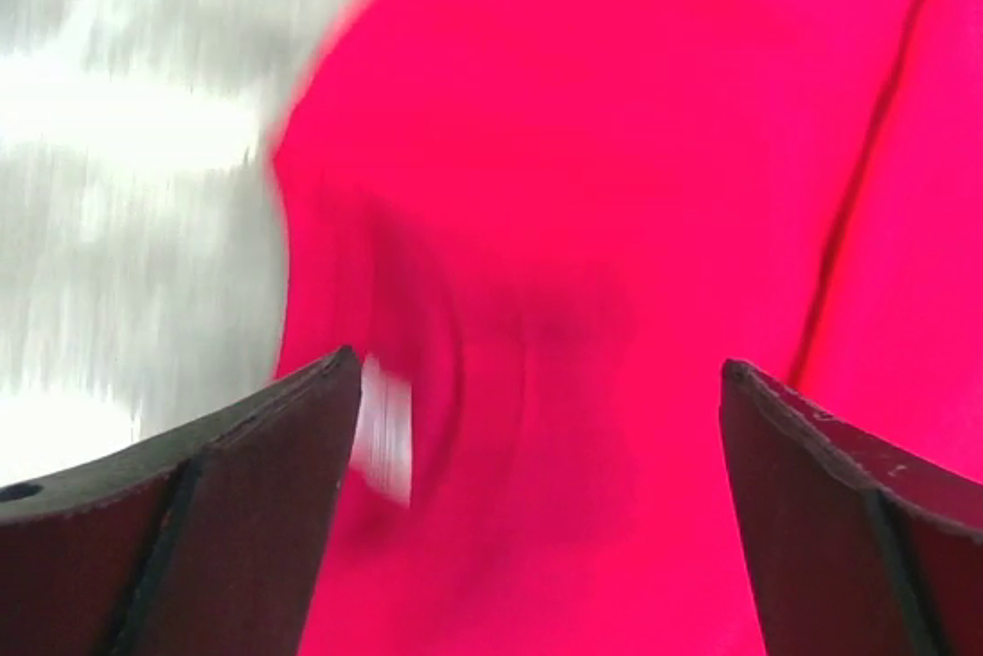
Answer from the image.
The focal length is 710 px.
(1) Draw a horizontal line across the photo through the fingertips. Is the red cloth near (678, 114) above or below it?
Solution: above
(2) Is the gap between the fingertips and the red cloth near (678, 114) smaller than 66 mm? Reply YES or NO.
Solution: NO
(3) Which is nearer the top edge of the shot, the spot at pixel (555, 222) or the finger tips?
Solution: the spot at pixel (555, 222)
